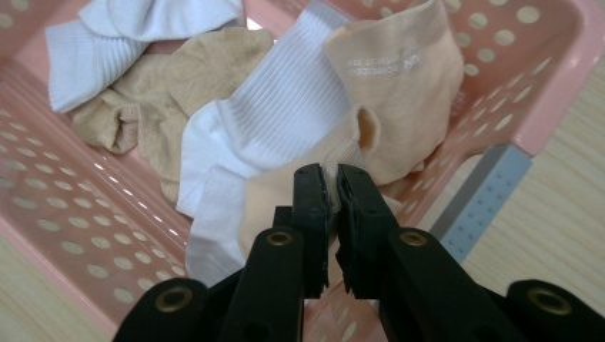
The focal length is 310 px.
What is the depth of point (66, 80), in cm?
19.4
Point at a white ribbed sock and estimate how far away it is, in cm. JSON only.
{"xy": [278, 107], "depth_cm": 18.4}
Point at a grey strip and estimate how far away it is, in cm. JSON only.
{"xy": [478, 200], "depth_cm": 10.9}
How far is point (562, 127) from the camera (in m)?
0.19
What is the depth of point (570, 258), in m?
0.18
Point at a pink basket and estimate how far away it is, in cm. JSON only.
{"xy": [50, 235], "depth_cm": 12.5}
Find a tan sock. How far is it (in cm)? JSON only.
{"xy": [179, 79], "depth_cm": 18.8}
